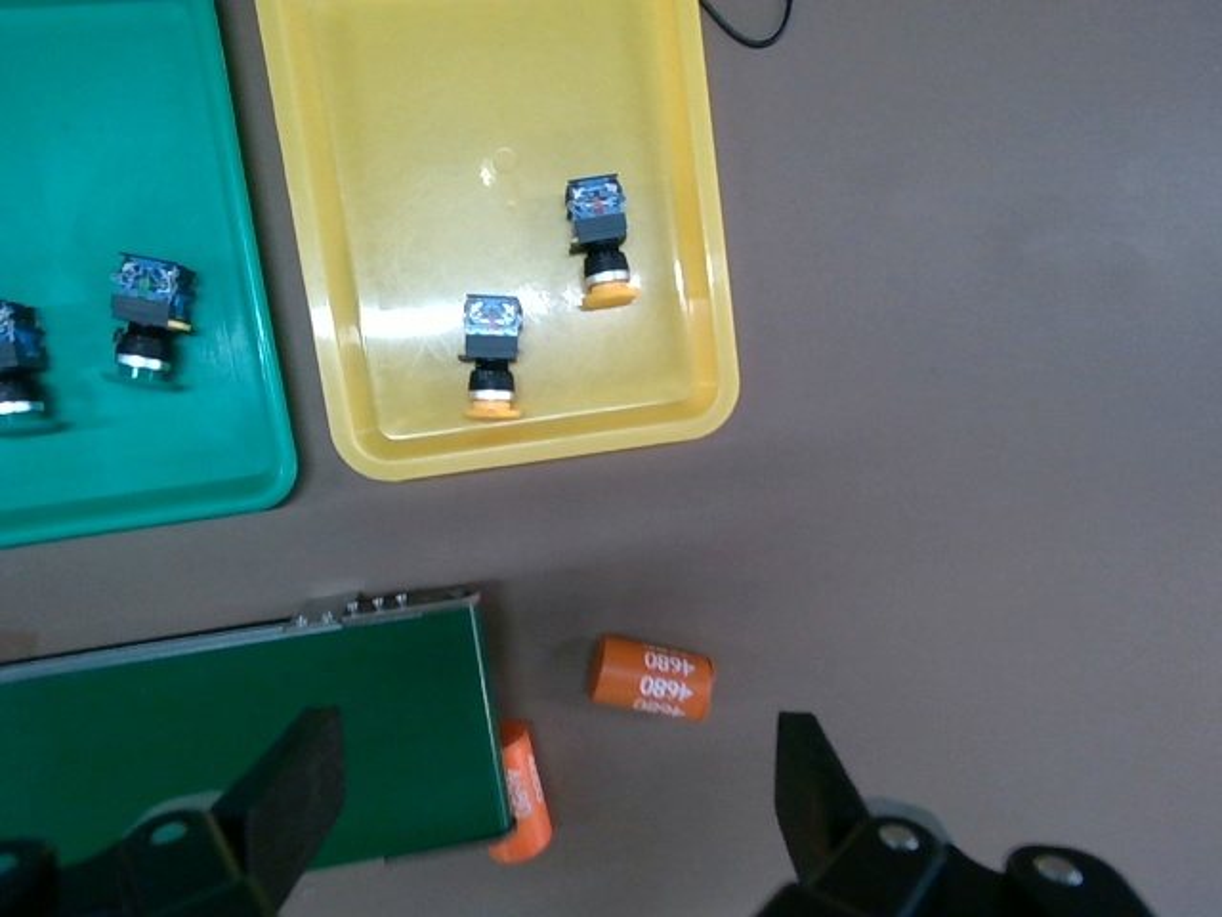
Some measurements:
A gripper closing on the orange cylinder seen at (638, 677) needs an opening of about 4 centimeters.
